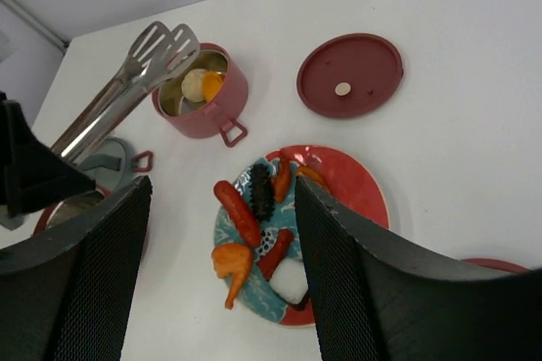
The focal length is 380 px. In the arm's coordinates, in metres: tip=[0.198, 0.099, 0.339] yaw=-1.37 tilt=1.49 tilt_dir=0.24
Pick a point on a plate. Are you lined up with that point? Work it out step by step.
Plate: at (351, 184)
Spot straight below the gripper: (369, 313)
Offset right in the image ≈ 0.010 m (measured in the arm's xy plane; from this camera angle, the point appears left of the landing spot)
Offset up in the image ≈ 0.135 m
Image right, in the arm's axes = (cos(yaw), sin(yaw)) = (cos(-1.37), sin(-1.37)) = (0.199, -0.980)
Image up, in the arm's axes = (-sin(yaw), cos(yaw)) = (0.980, 0.199)
Move = offset right × image right + offset up × image up = 0.010 × (0.199, -0.980) + 0.135 × (0.980, 0.199) = (0.134, 0.017) m
Target = tip + move = (0.198, 0.099) + (0.134, 0.017) = (0.332, 0.116) m
Length of the move = √(0.134² + 0.017²) = 0.135 m
Lined up (within 0.02 m)? 0.135 ≥ 0.02, so no
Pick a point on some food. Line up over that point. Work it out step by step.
Food: at (243, 218)
Spot straight below the gripper: (369, 313)
Offset right in the image ≈ -0.122 m
Offset up in the image ≈ 0.111 m
Image right, in the arm's axes = (cos(yaw), sin(yaw)) = (cos(-1.37), sin(-1.37)) = (0.199, -0.980)
Image up, in the arm's axes = (-sin(yaw), cos(yaw)) = (0.980, 0.199)
Move = offset right × image right + offset up × image up = -0.122 × (0.199, -0.980) + 0.111 × (0.980, 0.199) = (0.085, 0.142) m
Target = tip + move = (0.198, 0.099) + (0.085, 0.142) = (0.283, 0.241) m
Length of the move = √(0.085² + 0.142²) = 0.165 m
Lined up to begin with (within 0.02 m)? 0.165 ≥ 0.02, so no
